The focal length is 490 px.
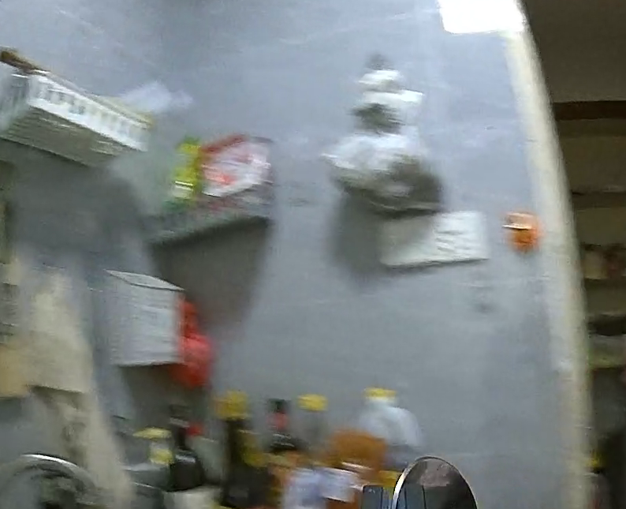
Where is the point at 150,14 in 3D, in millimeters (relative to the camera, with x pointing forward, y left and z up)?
(1023, 400, 595)

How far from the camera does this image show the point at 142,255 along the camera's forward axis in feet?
3.031

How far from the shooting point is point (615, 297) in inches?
70.45

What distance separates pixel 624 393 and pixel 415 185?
3.884 feet

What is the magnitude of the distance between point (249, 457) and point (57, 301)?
0.410 metres

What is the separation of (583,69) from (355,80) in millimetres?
1552

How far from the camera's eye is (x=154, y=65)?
1.031 m

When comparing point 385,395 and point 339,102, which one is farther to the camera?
point 339,102

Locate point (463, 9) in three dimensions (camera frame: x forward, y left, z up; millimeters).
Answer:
(899, -285, 537)

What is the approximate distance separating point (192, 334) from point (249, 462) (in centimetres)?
28.3

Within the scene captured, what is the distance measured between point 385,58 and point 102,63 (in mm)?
565

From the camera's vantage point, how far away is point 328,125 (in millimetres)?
950

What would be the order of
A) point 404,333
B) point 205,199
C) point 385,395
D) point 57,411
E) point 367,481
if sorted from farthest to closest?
point 205,199 > point 404,333 > point 385,395 > point 367,481 > point 57,411

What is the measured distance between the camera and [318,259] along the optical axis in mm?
908

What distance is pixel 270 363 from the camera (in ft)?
2.987

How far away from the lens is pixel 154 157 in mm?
1004

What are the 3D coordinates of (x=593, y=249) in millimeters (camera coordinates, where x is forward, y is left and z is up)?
(1872, -1205, 75)

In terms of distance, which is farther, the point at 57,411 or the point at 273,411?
the point at 273,411

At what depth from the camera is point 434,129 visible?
0.871m

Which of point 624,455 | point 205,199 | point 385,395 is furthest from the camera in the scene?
point 624,455

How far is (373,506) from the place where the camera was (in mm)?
100

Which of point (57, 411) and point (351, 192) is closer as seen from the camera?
point (57, 411)

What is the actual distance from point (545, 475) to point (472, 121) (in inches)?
25.77
